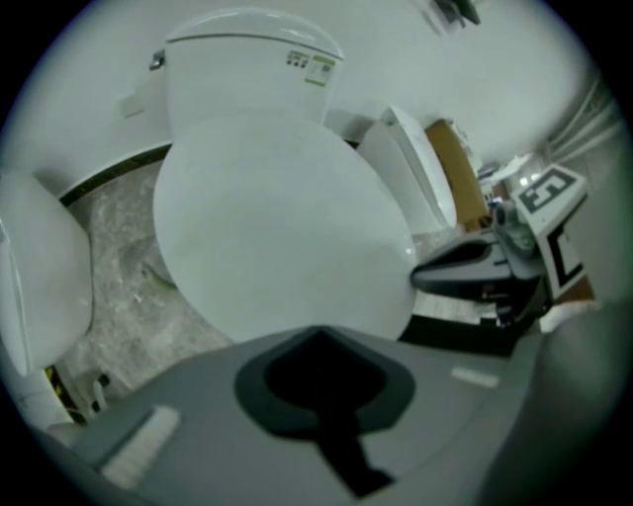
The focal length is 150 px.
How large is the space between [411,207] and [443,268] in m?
0.67

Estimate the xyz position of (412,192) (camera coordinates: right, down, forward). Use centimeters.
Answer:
(44.5, -29.0, 60.2)

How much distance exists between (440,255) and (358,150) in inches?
34.10

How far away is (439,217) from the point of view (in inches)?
22.36

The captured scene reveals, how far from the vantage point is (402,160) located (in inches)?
22.49

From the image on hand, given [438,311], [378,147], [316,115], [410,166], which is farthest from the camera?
[438,311]

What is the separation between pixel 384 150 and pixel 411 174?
0.624 ft

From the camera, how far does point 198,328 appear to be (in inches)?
18.90

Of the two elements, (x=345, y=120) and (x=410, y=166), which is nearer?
(x=410, y=166)

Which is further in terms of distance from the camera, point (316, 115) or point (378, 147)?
point (378, 147)

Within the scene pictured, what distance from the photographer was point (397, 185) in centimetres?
65.5

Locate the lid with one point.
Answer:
(277, 227)

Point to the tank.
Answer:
(247, 69)

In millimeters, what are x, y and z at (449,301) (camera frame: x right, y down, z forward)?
(1526, 561, 1354)

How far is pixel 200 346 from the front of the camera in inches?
18.60

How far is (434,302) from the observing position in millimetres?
1196

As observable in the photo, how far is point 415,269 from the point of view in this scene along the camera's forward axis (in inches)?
5.97

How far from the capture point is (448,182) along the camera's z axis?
87.1 centimetres

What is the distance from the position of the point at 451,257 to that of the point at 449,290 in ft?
0.16
